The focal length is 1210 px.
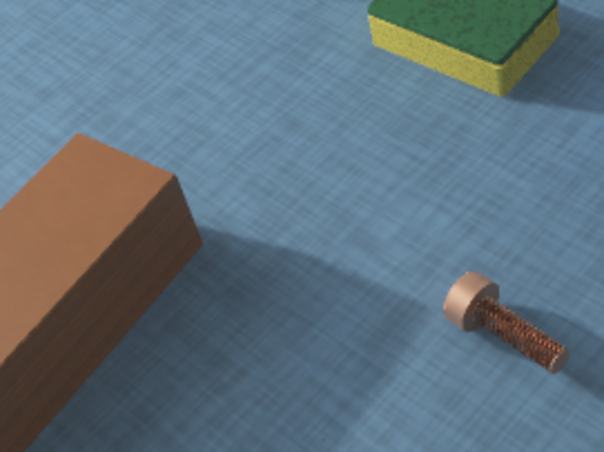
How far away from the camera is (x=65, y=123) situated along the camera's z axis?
812mm

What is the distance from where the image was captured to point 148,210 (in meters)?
0.664

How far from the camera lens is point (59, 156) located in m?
0.699

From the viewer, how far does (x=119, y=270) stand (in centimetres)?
66.2
